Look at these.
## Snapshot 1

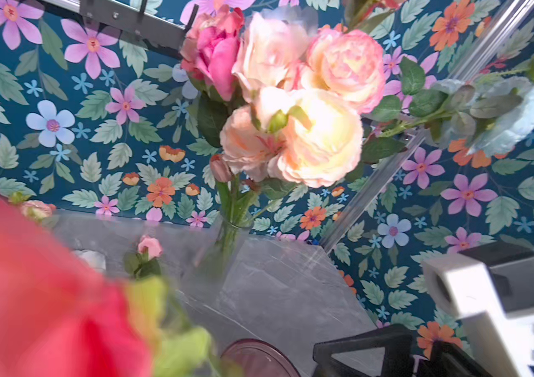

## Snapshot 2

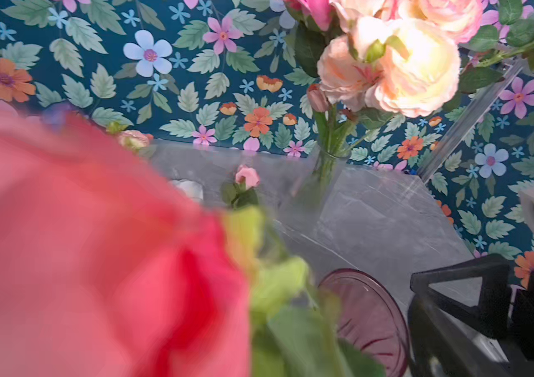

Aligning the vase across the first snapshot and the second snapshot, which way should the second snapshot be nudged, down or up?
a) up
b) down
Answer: b
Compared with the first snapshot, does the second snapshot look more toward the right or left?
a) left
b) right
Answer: a
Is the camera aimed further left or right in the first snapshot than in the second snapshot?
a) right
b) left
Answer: a
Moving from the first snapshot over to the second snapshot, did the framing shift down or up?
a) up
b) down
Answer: b
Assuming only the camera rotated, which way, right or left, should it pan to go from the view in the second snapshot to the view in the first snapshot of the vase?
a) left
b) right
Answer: b
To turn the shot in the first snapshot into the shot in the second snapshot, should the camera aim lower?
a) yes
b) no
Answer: a
